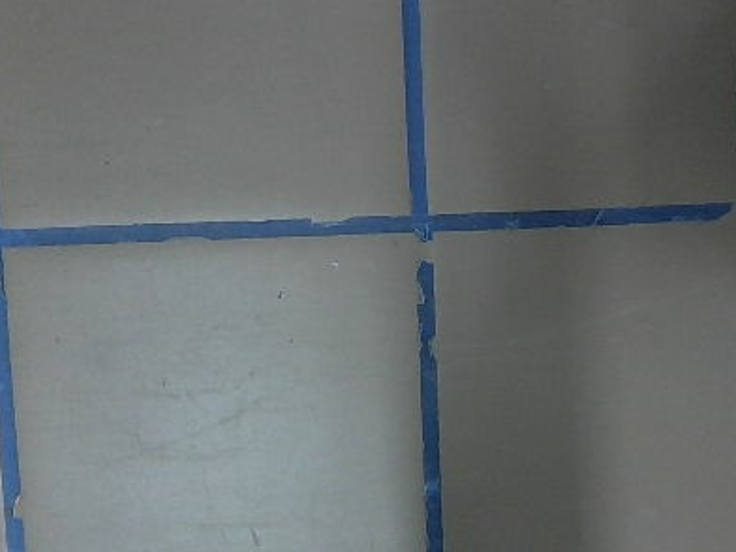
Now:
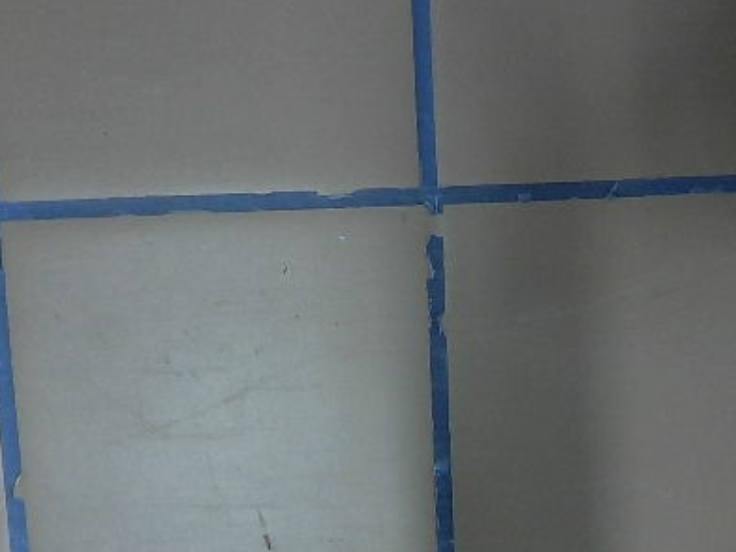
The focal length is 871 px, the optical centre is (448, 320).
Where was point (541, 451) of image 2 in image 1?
[529, 471]
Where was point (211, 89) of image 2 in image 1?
[209, 120]
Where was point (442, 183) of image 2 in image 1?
[432, 211]
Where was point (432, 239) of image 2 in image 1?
[423, 265]
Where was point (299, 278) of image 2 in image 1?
[293, 303]
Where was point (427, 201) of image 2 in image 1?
[417, 229]
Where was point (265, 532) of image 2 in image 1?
[259, 550]
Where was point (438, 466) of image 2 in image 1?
[428, 486]
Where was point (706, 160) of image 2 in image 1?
[688, 189]
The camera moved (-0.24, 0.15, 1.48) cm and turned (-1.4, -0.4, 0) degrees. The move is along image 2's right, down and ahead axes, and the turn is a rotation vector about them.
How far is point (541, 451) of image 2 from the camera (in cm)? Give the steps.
Match in image 1: (529, 471)
Lens distortion: small
Corrected for the turn = (529, 471) rotated by (1.4, 0.4, 0) degrees = (535, 449)
Disparity in x = 535 - 541 = -6 px, too small to triangulate
Estimated depth ≈ 50.8 cm
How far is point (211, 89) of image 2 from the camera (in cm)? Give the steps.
Match in image 1: (209, 120)
Lens distortion: small
Corrected for the turn = (209, 120) rotated by (1.4, 0.4, 0) degrees = (214, 98)
Disparity in y = 98 - 89 = 9 px, too small to triangulate
Estimated depth ≈ 47.0 cm
